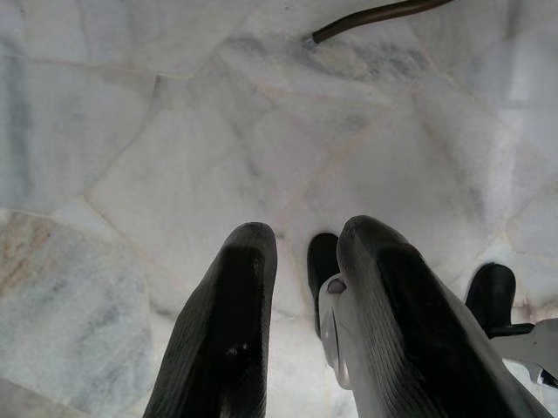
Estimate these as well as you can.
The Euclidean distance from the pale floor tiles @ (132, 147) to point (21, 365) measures 47.0 cm.
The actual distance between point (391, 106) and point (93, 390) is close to 77.7 cm.
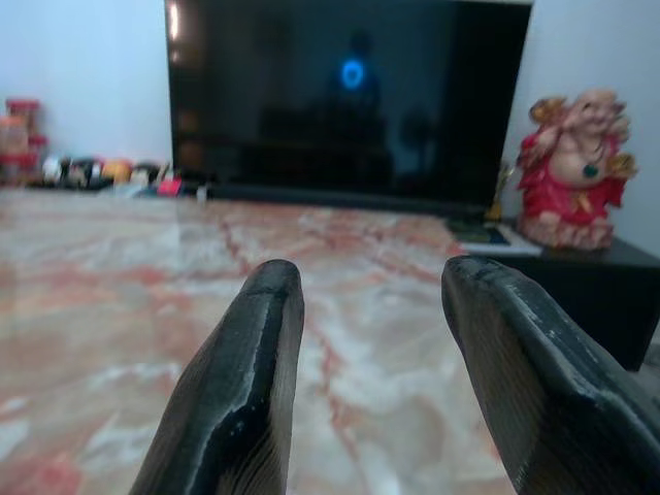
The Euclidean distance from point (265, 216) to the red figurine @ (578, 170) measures 94.9 cm.
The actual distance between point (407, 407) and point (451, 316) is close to 22.4 cm.
